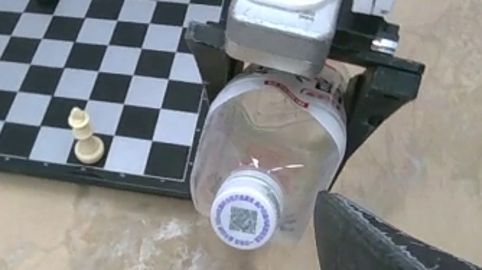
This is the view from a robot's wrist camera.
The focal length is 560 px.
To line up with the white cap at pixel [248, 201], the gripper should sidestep right.
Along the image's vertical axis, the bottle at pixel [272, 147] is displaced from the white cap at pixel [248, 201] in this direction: up.
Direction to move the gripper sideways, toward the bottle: right.
